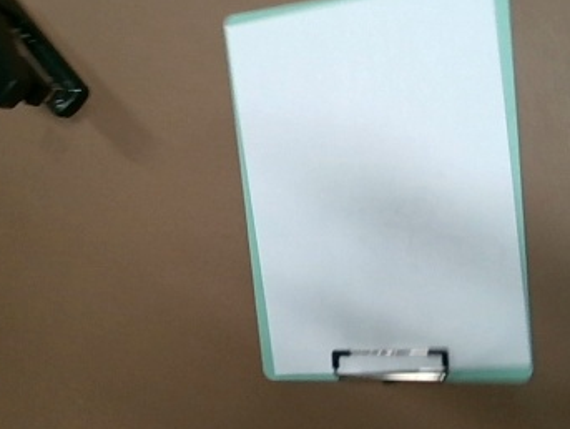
By my estimate, the spot at column 314, row 358 is 54 centimeters from the camera.
The spot at column 40, row 92 sits 54 centimeters from the camera.
The estimated depth of the spot at column 171, row 253 from the camera is 58 centimeters.
The image puts the spot at column 62, row 170 at a depth of 60 centimeters.
The spot at column 47, row 2 appears at a camera distance of 59 centimeters.
